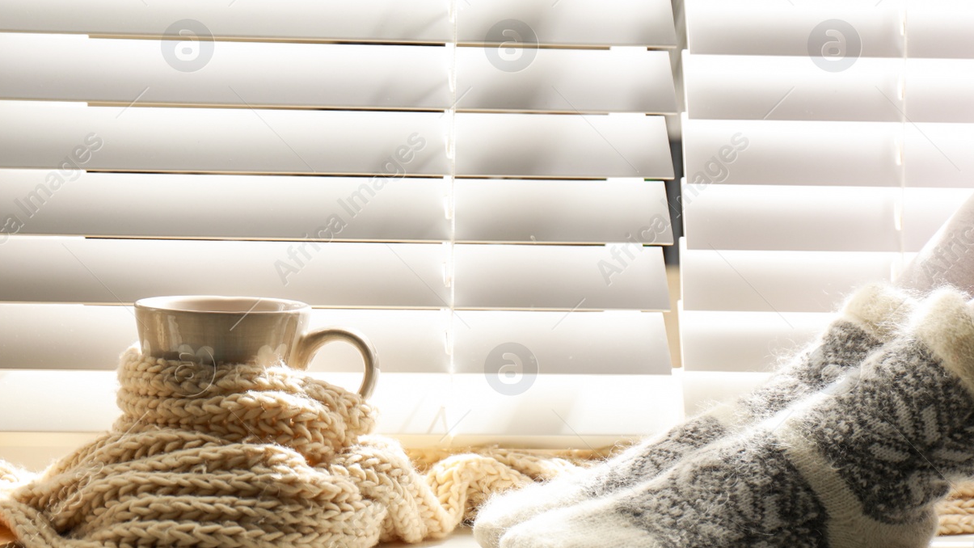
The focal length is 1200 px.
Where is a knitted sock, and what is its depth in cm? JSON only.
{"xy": [714, 423], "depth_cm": 65.5}
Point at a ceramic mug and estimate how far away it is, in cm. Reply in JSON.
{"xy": [240, 332], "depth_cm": 62.5}
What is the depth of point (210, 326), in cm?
62.2
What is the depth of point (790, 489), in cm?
58.1
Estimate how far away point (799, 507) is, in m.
0.58
